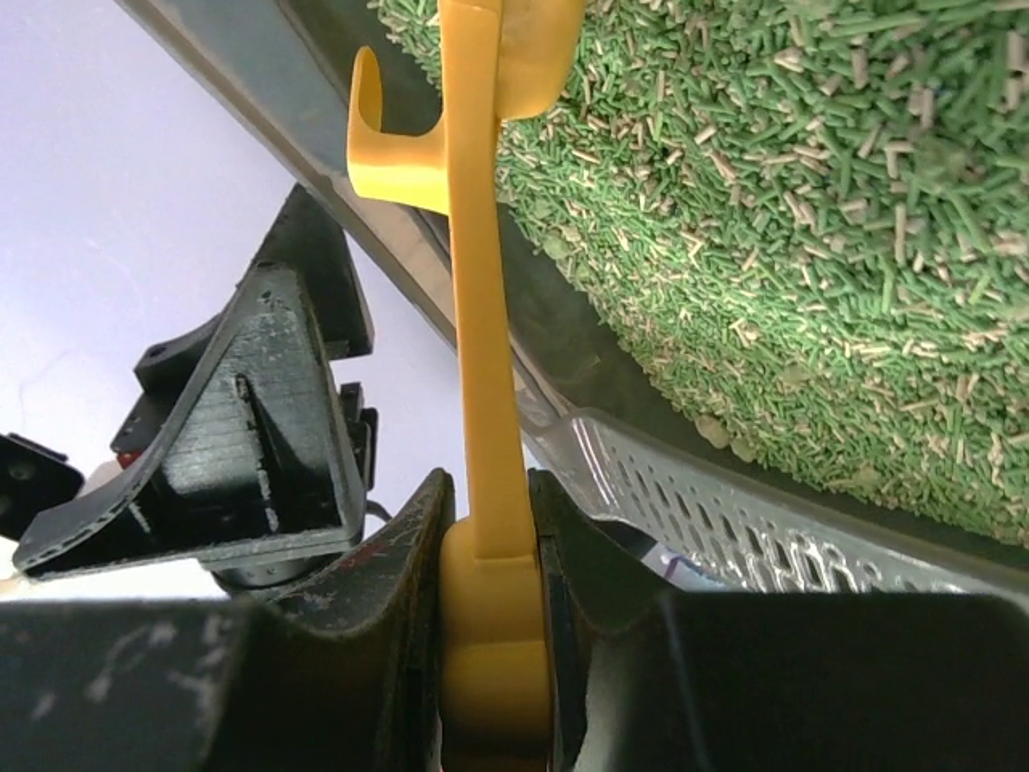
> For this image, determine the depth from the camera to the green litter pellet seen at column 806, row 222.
around 12.7 centimeters
